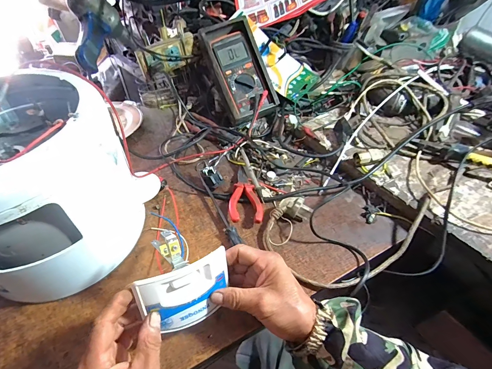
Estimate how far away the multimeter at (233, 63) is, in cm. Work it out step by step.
Opposite edges: (211, 25), (248, 122)
True span across the view ~ 22.5 cm
Span in the image = sqrt((248 - 211)**2 + (122 - 25)**2) = 104 px
Focal length ~ 270 px
Distance from the camera = focal length * true span / span in the image = 270 * 22.5 / 104 = 58.4 cm
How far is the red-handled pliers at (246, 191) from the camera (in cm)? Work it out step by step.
Opposite edges: (240, 170), (240, 220)
True span across the view ~ 8.7 cm
Span in the image = 220 - 170 = 50 px
Distance from the camera = focal length * true span / span in the image = 270 * 8.7 / 50 = 47.0 cm
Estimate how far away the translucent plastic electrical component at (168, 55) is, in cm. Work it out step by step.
Opposite edges: (136, 60), (193, 42)
True span across the view ~ 12.7 cm
Span in the image = sqrt((193 - 136)**2 + (60 - 42)**2) = 60 px
Distance from the camera = focal length * true span / span in the image = 270 * 12.7 / 60 = 57.1 cm
